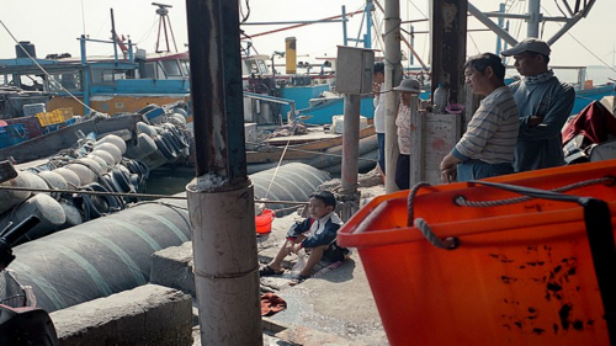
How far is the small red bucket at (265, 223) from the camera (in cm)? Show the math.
Edge pixels: (265, 209), (265, 234)
Real span ~ 31.4 cm
Apparent span = 234 - 209 = 25 px
Focal length ~ 550 px
Depth = focal length * real span / apparent span = 550 * 31.4 / 25 = 690.8 cm
